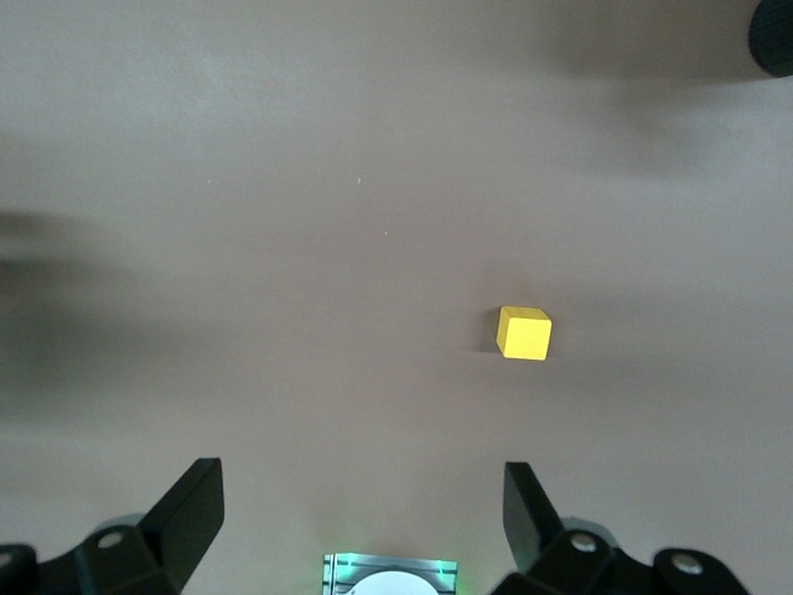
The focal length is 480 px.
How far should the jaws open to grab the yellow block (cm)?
5.7 cm

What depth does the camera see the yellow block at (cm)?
54.7 cm

